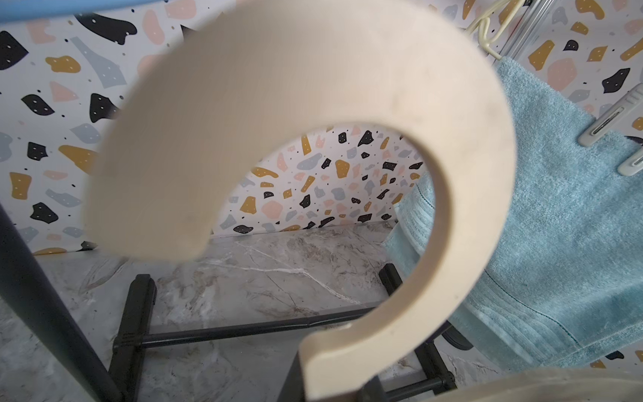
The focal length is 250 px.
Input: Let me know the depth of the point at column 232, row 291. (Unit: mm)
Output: About 525 mm.
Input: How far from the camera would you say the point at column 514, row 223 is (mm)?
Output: About 304 mm.
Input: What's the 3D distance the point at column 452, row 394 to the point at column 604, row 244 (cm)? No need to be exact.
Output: About 26 cm.
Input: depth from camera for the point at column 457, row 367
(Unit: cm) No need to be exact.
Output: About 55 cm.
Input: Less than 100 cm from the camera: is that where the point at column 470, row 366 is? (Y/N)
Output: Y.
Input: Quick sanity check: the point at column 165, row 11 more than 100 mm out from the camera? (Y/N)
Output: Y.
